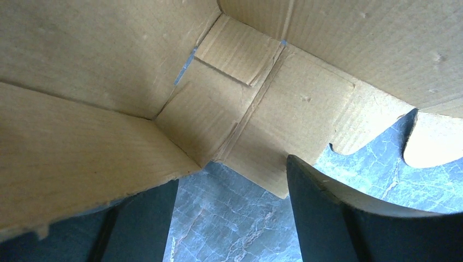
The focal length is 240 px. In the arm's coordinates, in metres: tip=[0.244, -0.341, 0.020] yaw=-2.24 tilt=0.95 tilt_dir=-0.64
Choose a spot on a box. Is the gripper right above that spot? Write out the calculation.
Box: at (304, 73)
Spot straight below the gripper: (232, 160)
Error right in the image ≈ 0.047 m
Error up in the image ≈ 0.056 m
Image right, in the arm's axes = (cos(yaw), sin(yaw)) = (cos(-2.24), sin(-2.24)) = (-0.620, -0.784)
Image up, in the arm's axes = (-sin(yaw), cos(yaw)) = (0.784, -0.620)
Move = error right × image right + error up × image up = 0.047 × (-0.620, -0.784) + 0.056 × (0.784, -0.620) = (0.015, -0.072) m
Target = tip + move = (0.244, -0.341) + (0.015, -0.072) = (0.259, -0.413) m
Distance to move = √(0.015² + (-0.072)²) = 0.074 m
Lined up (within 0.02 m)? 0.074 ≥ 0.02, so no
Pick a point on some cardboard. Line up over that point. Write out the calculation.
Cardboard: at (237, 49)
Spot straight below the gripper: (232, 160)
Error right in the image ≈ 0.004 m
Error up in the image ≈ 0.074 m
Image right, in the arm's axes = (cos(yaw), sin(yaw)) = (cos(-2.24), sin(-2.24)) = (-0.620, -0.784)
Image up, in the arm's axes = (-sin(yaw), cos(yaw)) = (0.784, -0.620)
Move = error right × image right + error up × image up = 0.004 × (-0.620, -0.784) + 0.074 × (0.784, -0.620) = (0.056, -0.049) m
Target = tip + move = (0.244, -0.341) + (0.056, -0.049) = (0.300, -0.390) m
Distance to move = √(0.056² + (-0.049)²) = 0.074 m
Lined up before the move (within 0.02 m)? 0.074 ≥ 0.02, so no
